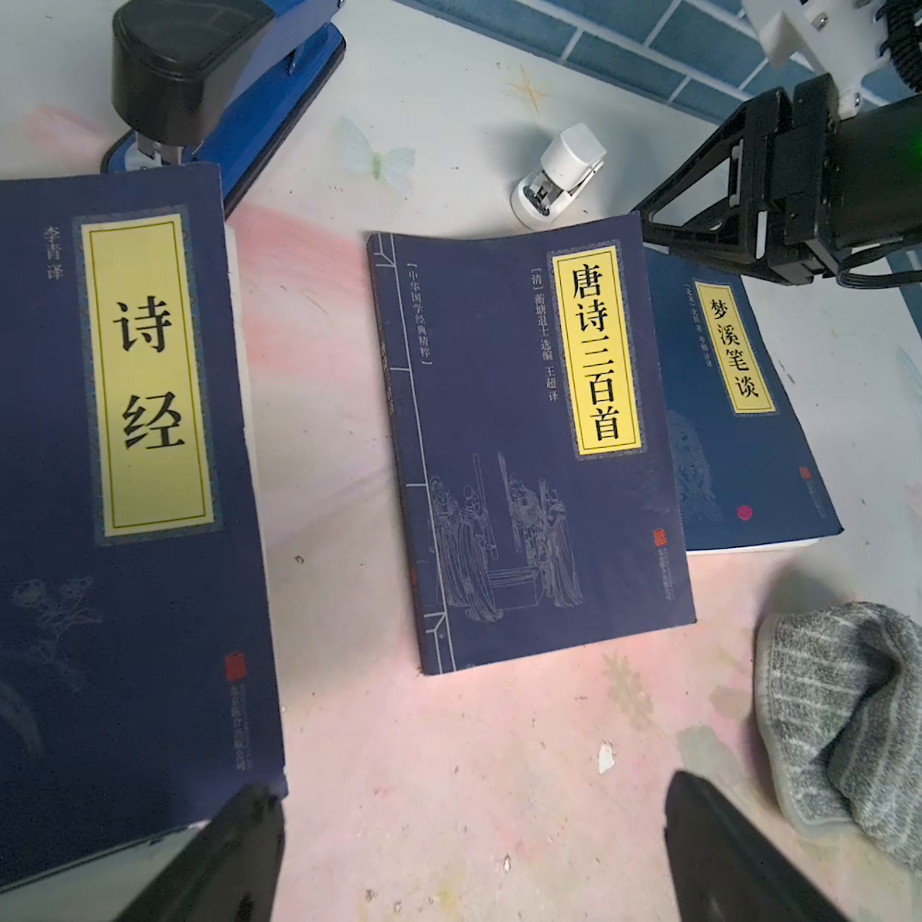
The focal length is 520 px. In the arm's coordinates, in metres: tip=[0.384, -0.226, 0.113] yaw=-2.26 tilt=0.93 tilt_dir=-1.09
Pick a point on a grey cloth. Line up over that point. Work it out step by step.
Grey cloth: pixel (870, 719)
Where the gripper would land: (340, 748)
Error right in the picture ≈ 0.260 m
Error up in the picture ≈ 0.005 m
Picture right, in the arm's axes = (cos(yaw), sin(yaw)) = (cos(-2.26), sin(-2.26)) = (-0.636, -0.772)
Picture up, in the arm's axes = (-sin(yaw), cos(yaw)) = (0.772, -0.636)
Move = error right × picture right + error up × picture up = 0.260 × (-0.636, -0.772) + 0.005 × (0.772, -0.636) = (-0.162, -0.204) m
New position = tip + move = (0.384, -0.226) + (-0.162, -0.204) = (0.222, -0.430) m
Length of the move = √((-0.162)² + (-0.204)²) = 0.260 m
Lined up to begin with (within 0.02 m)? 0.260 ≥ 0.02, so no
